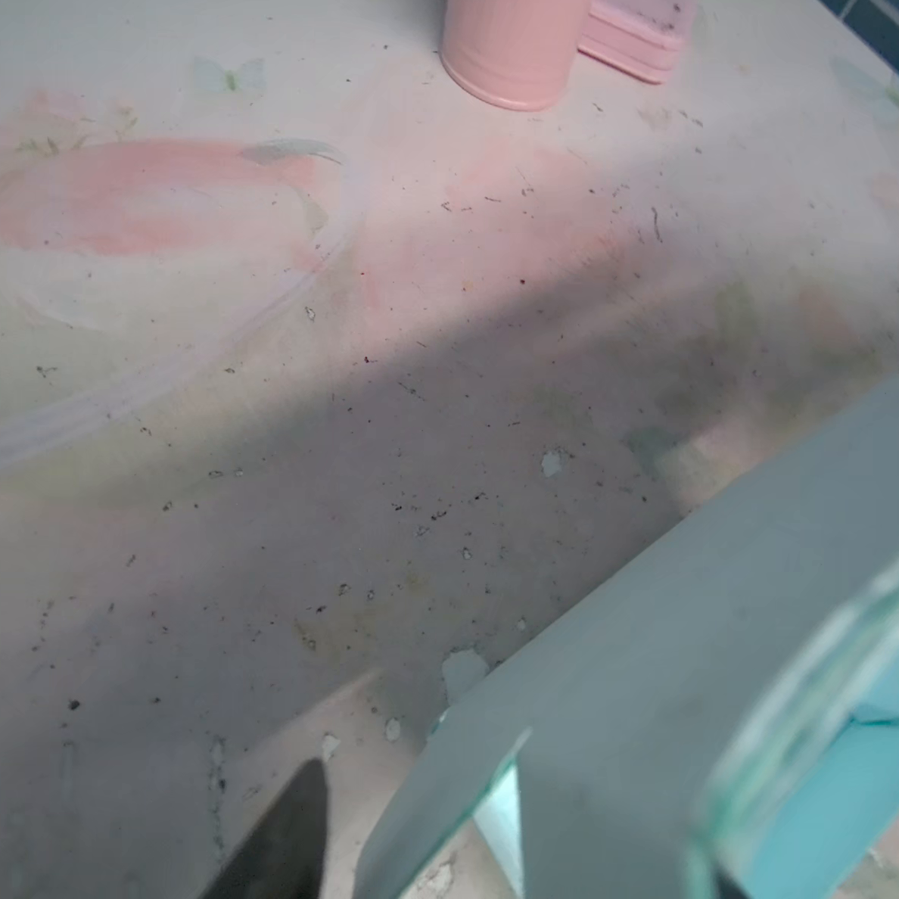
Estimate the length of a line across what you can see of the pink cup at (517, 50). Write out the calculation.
Real span: about 8.9 cm
Edges: (440, 50), (576, 50)
Span in the image = 576 - 440 = 136 px
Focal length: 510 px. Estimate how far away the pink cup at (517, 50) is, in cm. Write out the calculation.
Distance from the camera = focal length * real span / span in the image = 510 * 8.9 / 136 = 33.4 cm
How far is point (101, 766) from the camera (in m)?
0.170
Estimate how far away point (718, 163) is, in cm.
37.2
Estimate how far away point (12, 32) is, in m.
0.288
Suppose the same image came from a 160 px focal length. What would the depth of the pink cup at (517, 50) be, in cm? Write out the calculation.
Distance from the camera = focal length * real span / span in the image = 160 * 8.9 / 136 = 10.5 cm
